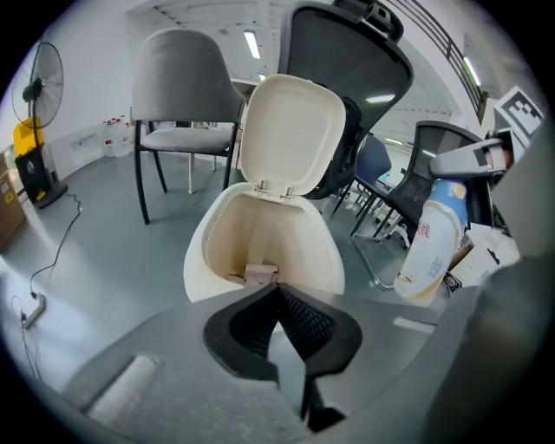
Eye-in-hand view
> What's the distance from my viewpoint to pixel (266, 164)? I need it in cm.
27.8
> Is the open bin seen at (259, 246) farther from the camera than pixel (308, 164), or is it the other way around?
open bin seen at (259, 246)
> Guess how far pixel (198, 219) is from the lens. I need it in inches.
27.7
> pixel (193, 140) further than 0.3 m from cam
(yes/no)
yes
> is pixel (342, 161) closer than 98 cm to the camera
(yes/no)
yes
